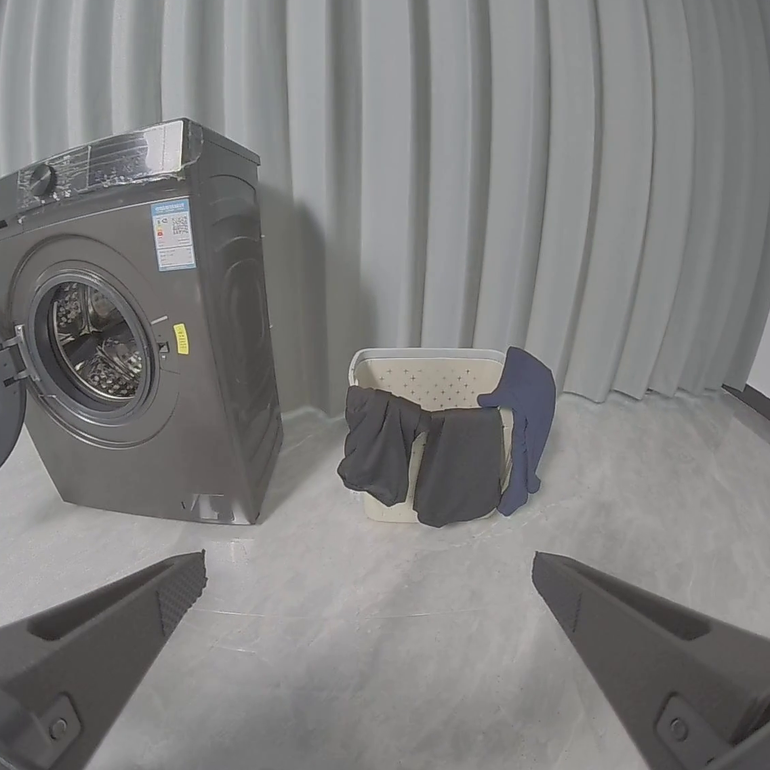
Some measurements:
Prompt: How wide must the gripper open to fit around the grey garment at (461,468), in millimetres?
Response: 166 mm.

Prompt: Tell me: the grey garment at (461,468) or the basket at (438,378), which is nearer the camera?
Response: The grey garment.

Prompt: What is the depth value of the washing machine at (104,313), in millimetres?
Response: 874 mm.

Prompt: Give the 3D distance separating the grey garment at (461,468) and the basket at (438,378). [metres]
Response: 0.295 m.

